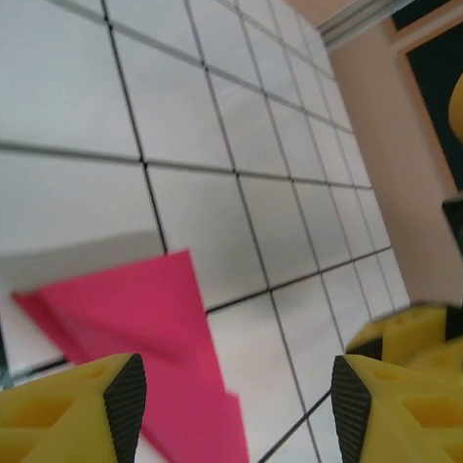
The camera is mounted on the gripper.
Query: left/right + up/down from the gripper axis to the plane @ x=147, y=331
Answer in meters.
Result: 0.045 meters left, then 0.058 meters down
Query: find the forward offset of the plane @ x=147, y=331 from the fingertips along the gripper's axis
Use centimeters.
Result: 8.1 centimeters
